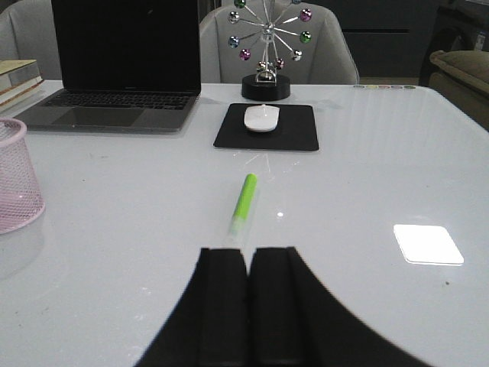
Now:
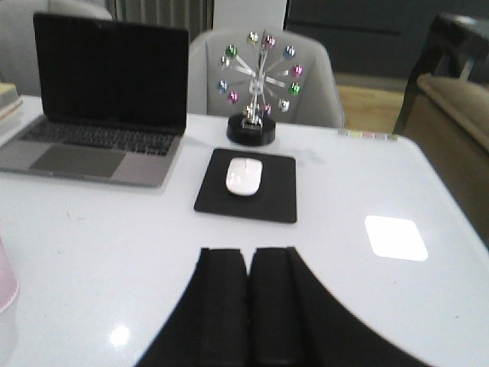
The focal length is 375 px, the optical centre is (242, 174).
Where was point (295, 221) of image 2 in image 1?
[317, 149]
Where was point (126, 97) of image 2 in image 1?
[141, 63]
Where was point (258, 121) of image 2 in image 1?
[272, 75]
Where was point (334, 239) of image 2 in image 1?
[358, 160]
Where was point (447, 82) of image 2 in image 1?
[460, 54]
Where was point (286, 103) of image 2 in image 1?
[299, 53]
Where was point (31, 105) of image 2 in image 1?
[52, 85]
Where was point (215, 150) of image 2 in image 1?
[231, 104]
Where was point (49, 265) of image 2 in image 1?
[74, 190]
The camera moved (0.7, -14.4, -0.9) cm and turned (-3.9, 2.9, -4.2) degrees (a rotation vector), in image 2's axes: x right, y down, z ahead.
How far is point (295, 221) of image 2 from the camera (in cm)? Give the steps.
Same point in image 1: (317, 149)
Lens distortion: small
Without the rotation = (317, 149) rotated by (3.9, -2.9, 4.2) degrees = (300, 128)
Parallax in y = 128 - 221 = -93 px
Pixels from centre = 128 - 174 = -46 px
Depth = (focal length × move down - pixels from centre × move ahead) / parallax = (375 × (-14.4) - (-46) × (-0.9)) / (-93) = (-5400 - 41.4) / (-93) = -5441.4 / (-93) = 58.5 cm
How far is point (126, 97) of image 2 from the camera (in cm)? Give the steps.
Same point in image 1: (141, 63)
Lens distortion: small
Without the rotation = (141, 63) rotated by (3.9, -2.9, 4.2) degrees = (127, 25)
Parallax in y = 25 - 97 = -72 px
Pixels from centre = 25 - 174 = -149 px
Depth = (focal length × move down - pixels from centre × move ahead) / parallax = (375 × (-14.4) - (-149) × (-0.9)) / (-72) = (-5400 - 134.1) / (-72) = -5534.1 / (-72) = 76.9 cm
